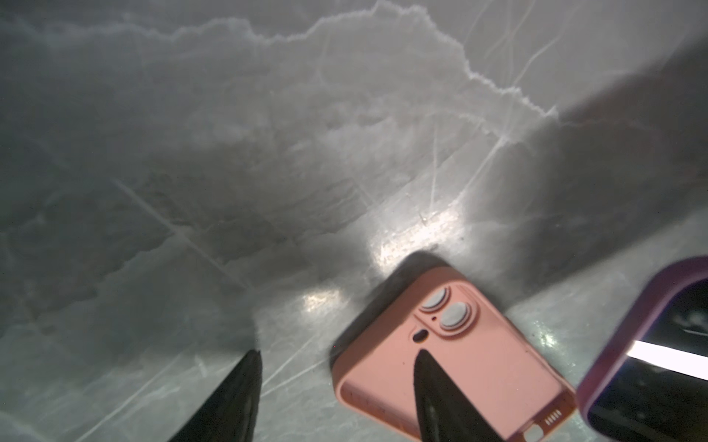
<question>How far is the surface at x=536, y=339 from where the picture was taken, in m? A rough figure will do. Leave out the unit.</question>
<answer>0.14</answer>
<question>How big is the depth gap between the pink phone case located at x=460, y=345 and the surface at x=57, y=288, in m? A rough figure will do. Leave out the unit.</question>
<answer>0.04</answer>
<question>What distance is the surface at x=267, y=39 from the camera at, in m? A rough figure will do. Leave out the unit.</question>
<answer>0.07</answer>
<question>How far is the surface at x=60, y=90 from me, looking through this camera, in m? A rough figure will do. Leave out the unit.</question>
<answer>0.06</answer>
<question>Pick the farther one: the surface at x=589, y=19 or the surface at x=174, y=412.</question>
<answer>surface at x=174, y=412</answer>
<question>Say the depth of the surface at x=397, y=59. I need it in m. A rough figure will do. Leave out the unit.</question>
<answer>0.08</answer>
<question>What distance separates the pink phone case located at x=460, y=345 from the surface at x=397, y=59, in m? A rough figure will do. Leave out the unit.</question>
<answer>0.12</answer>
